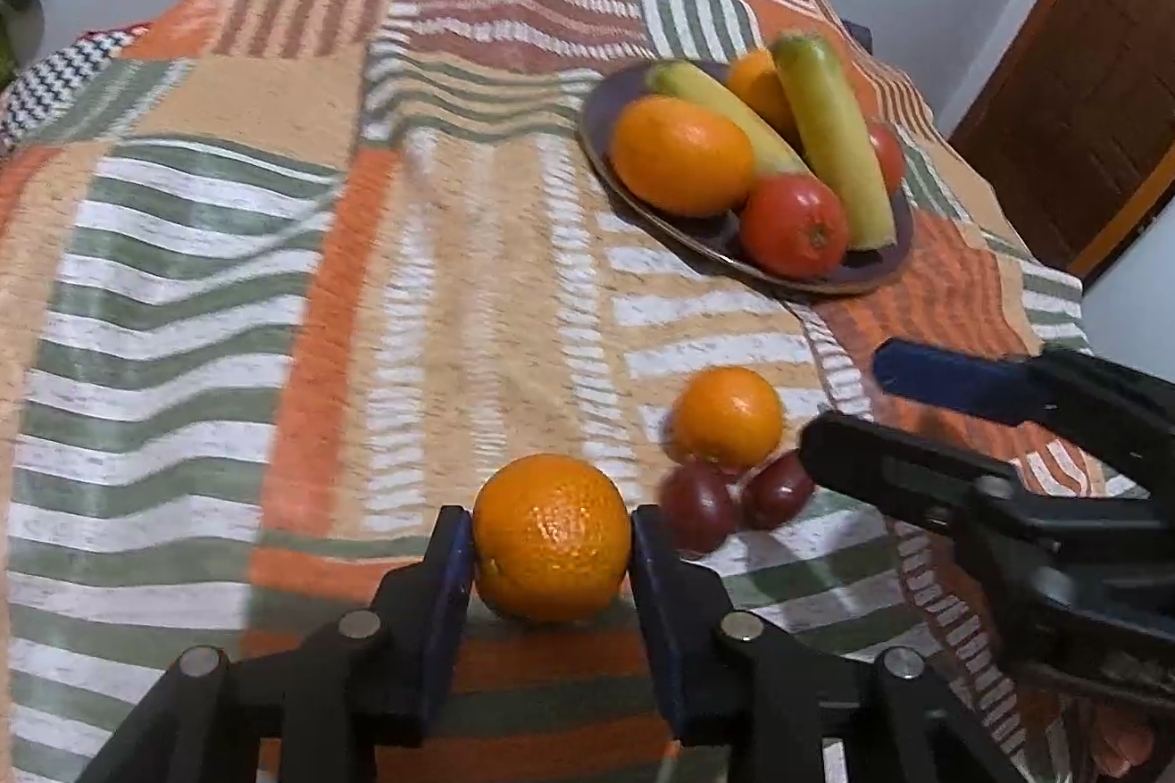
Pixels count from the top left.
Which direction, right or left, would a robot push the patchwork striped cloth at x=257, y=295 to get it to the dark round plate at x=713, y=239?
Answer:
Right.
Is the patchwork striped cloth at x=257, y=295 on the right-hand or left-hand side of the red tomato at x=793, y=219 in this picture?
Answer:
Left.
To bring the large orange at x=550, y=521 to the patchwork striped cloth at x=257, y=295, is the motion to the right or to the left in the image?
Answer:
Left.
